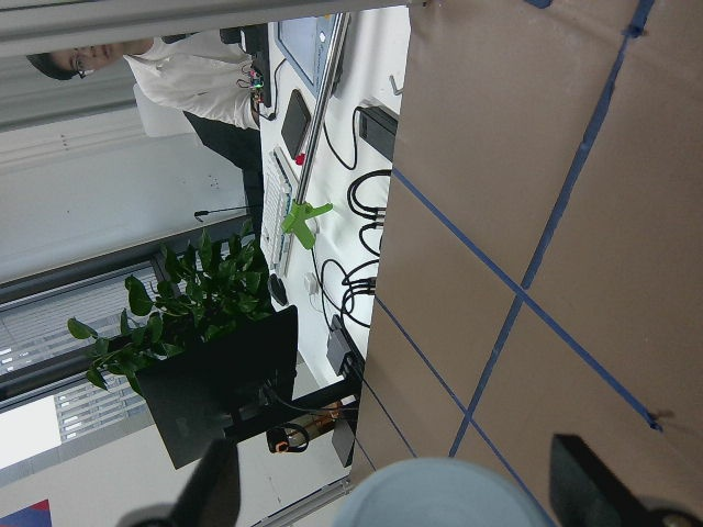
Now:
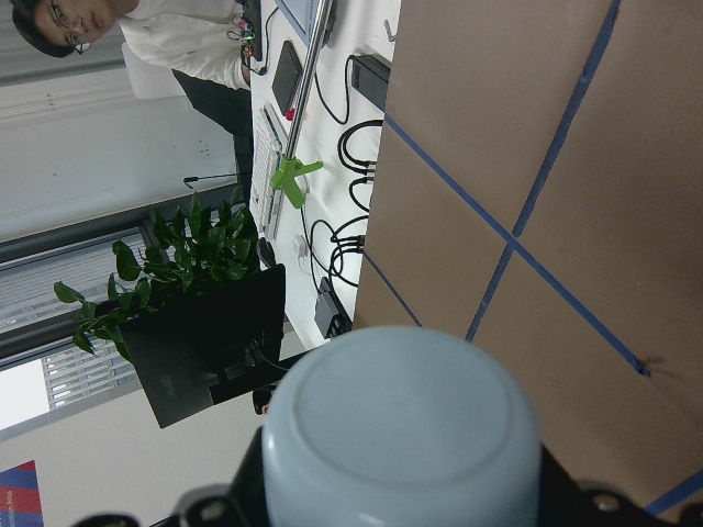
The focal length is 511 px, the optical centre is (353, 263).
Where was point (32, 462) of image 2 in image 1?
[45, 502]
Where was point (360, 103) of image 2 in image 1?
[368, 152]
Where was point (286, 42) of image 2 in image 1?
[294, 91]
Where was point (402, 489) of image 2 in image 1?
out of view
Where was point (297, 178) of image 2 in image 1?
[307, 221]
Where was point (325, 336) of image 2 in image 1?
[338, 373]
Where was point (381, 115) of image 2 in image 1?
[389, 165]
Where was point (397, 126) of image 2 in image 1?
[405, 179]
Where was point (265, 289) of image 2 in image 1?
[278, 333]
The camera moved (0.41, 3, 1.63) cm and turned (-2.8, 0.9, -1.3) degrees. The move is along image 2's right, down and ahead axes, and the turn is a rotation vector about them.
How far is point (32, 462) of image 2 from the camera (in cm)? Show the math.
Match in image 1: (45, 502)
Lens distortion: small
With the camera's turn undone = (45, 502) rotated by (2.8, -0.9, 1.3) degrees = (36, 467)
Shift in y = 467 − 462 = 5 px, too small to triangulate
Estimated depth ≈ 228.5 cm
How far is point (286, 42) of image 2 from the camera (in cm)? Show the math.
Match in image 1: (294, 91)
Lens distortion: small
With the camera's turn undone = (294, 91) rotated by (2.8, -0.9, 1.3) degrees = (289, 61)
Shift in y = 61 − 42 = 19 px
Pixels from centre = 61 − 263 = -202 px
Depth = (focal length × move down − pixels from centre × move ahead) / shift = (511 × 3 − (-202) × 1.63) / 19 = (1533 − (-329.26)) / 19 = 1862.26 / 19 = 98.0 cm
